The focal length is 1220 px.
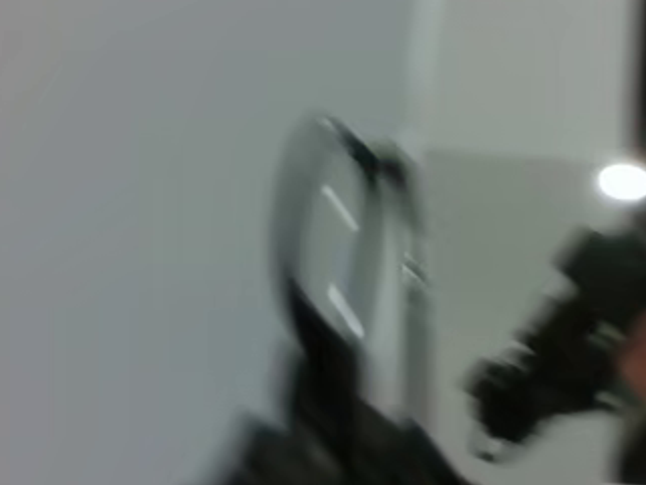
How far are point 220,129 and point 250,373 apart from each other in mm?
189

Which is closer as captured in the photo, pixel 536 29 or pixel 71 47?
pixel 71 47

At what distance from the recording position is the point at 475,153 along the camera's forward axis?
1943 millimetres

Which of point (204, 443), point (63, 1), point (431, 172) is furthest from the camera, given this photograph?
point (431, 172)

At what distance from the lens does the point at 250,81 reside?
0.92 m

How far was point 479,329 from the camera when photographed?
5.913 ft

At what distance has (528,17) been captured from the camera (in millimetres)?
2064

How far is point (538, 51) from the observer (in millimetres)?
2033

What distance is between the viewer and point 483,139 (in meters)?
1.95

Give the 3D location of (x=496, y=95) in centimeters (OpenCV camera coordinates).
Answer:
(28.2, -24.0, 199.3)

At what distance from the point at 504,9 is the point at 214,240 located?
1.33 meters

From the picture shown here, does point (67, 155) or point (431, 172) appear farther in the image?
point (431, 172)

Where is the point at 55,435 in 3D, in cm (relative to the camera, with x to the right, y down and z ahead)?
(-17.3, 12.6, 80.4)

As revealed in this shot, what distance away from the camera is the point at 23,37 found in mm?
942

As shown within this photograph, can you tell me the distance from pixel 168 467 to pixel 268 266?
0.15 metres

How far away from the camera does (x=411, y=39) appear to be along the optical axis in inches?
36.63
